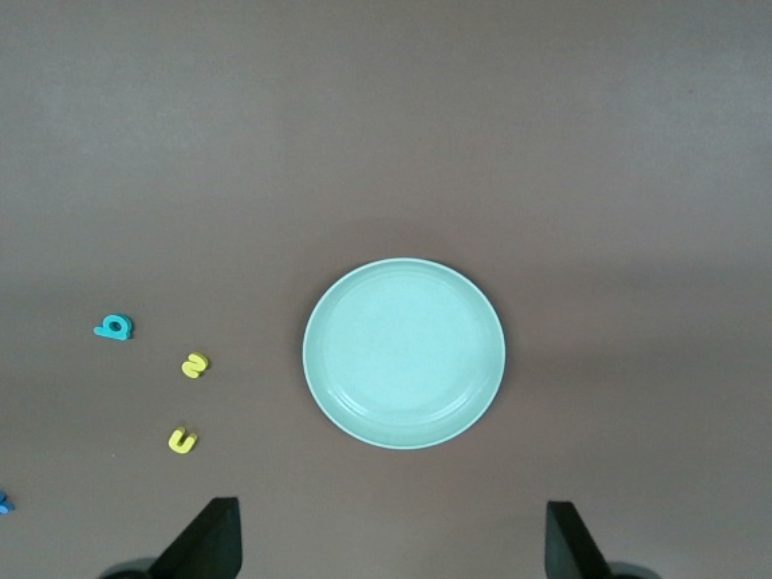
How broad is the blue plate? roughly 19.7 cm
